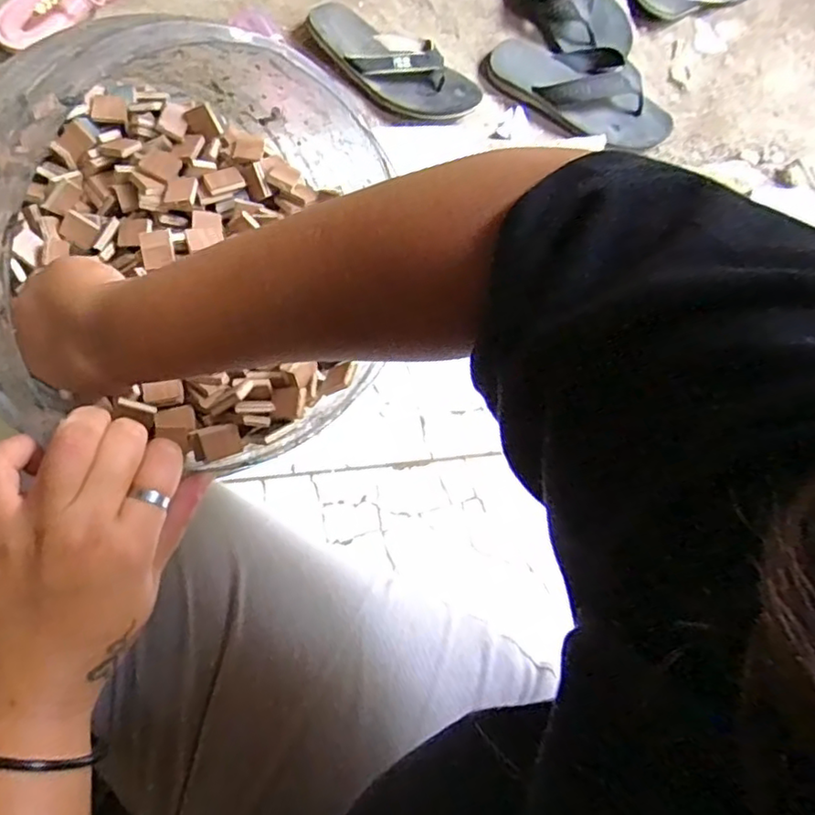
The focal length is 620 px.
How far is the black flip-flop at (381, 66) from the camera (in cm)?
87.0
